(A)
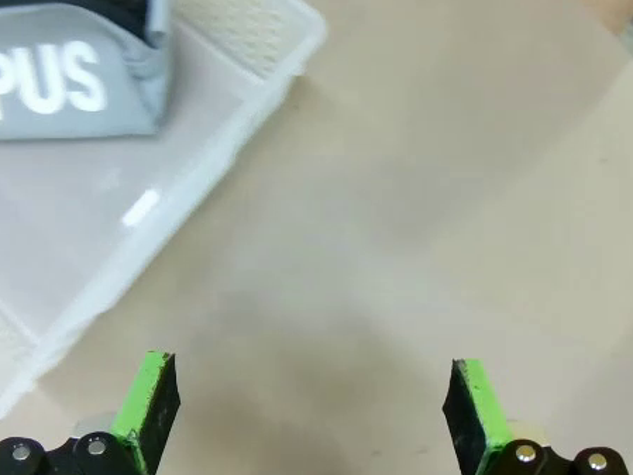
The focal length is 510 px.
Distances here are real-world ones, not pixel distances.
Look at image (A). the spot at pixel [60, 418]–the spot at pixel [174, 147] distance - 6.2 inches
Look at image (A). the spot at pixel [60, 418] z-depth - 9.2 inches
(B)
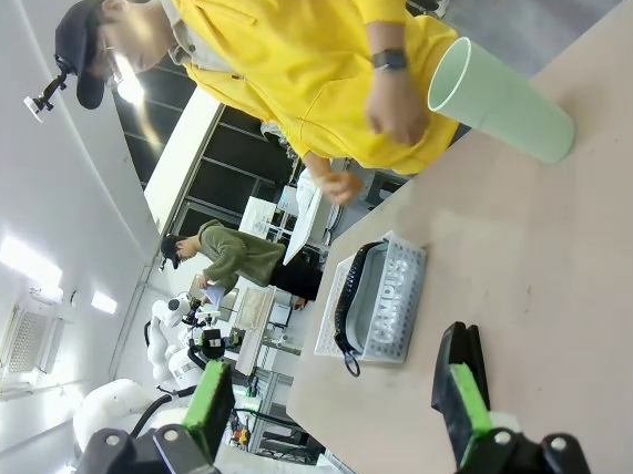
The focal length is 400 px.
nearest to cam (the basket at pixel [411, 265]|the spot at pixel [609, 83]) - The spot at pixel [609, 83]
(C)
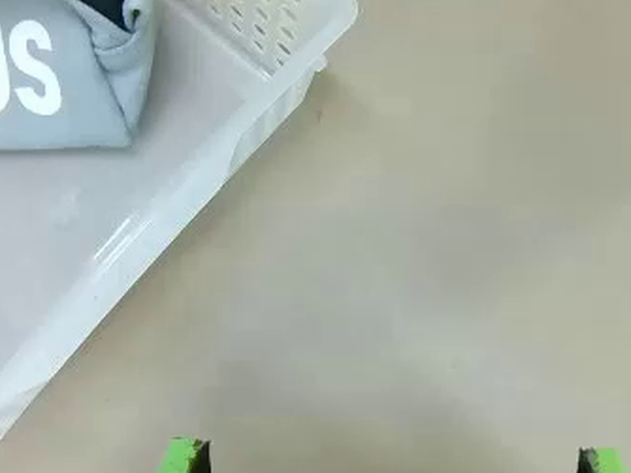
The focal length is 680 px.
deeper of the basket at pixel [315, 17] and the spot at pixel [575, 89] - The spot at pixel [575, 89]
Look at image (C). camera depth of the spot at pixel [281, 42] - 9.6 inches
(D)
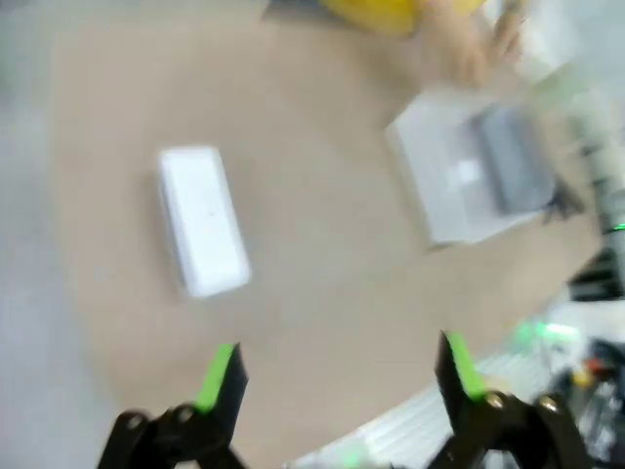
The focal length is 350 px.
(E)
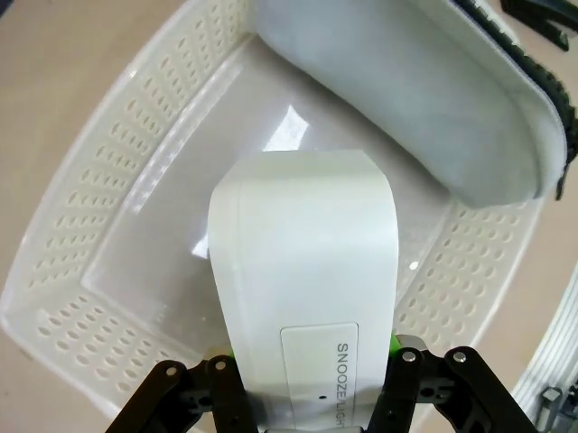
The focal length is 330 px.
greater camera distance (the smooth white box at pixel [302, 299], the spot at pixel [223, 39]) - The spot at pixel [223, 39]
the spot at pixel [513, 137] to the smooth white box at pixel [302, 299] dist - 5.5 inches
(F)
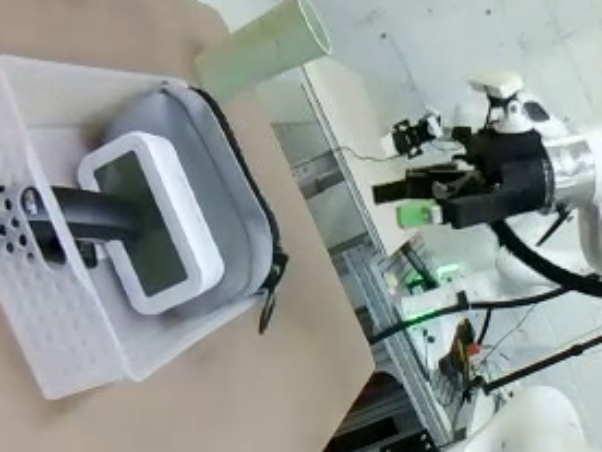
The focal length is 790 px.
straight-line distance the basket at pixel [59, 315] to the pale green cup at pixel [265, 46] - 22.4 inches
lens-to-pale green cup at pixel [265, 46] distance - 37.7 inches
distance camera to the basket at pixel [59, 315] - 18.4 inches
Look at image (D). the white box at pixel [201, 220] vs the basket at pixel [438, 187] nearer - The white box
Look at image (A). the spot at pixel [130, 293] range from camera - 9.7 inches
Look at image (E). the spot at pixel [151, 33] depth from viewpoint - 7.2 inches
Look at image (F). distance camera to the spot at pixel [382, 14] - 138.6 inches
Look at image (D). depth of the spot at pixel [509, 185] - 21.5 inches
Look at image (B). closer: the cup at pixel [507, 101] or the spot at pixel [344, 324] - The cup at pixel [507, 101]
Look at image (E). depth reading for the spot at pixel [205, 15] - 5.0 inches
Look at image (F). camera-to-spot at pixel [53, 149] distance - 24.0 inches
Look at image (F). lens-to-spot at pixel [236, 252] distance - 25.5 inches
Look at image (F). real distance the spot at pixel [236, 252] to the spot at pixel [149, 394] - 5.4 inches
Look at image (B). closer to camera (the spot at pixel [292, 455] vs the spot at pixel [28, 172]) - The spot at pixel [28, 172]
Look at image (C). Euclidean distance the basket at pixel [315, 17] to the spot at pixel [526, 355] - 6.0 inches
